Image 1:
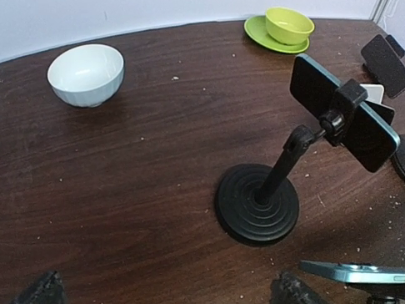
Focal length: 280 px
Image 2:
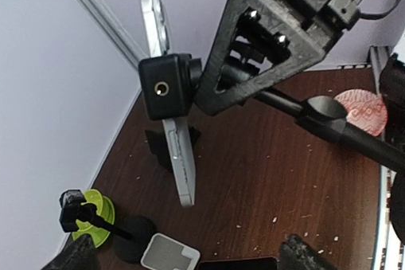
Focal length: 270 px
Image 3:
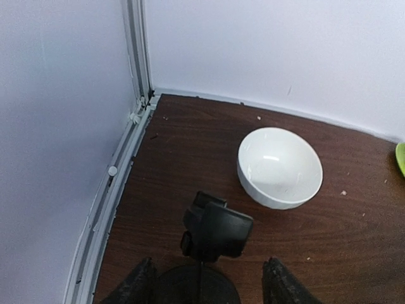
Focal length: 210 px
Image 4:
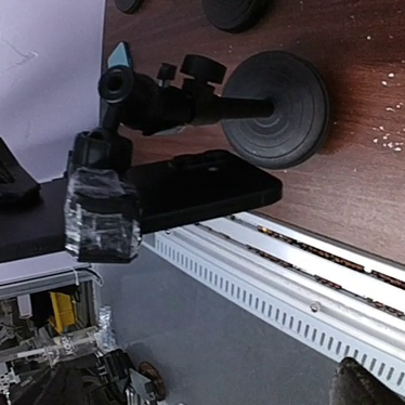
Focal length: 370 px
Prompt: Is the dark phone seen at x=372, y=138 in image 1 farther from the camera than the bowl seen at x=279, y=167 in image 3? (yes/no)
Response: no

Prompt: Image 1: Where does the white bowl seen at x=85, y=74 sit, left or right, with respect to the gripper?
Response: left

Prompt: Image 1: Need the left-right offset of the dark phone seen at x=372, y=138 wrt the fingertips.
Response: 199 mm right

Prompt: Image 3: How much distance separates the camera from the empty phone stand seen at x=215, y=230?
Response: about 100 mm

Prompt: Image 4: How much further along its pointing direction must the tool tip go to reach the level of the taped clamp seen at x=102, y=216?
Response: about 50 mm

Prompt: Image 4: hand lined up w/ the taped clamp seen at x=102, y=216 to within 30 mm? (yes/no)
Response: no

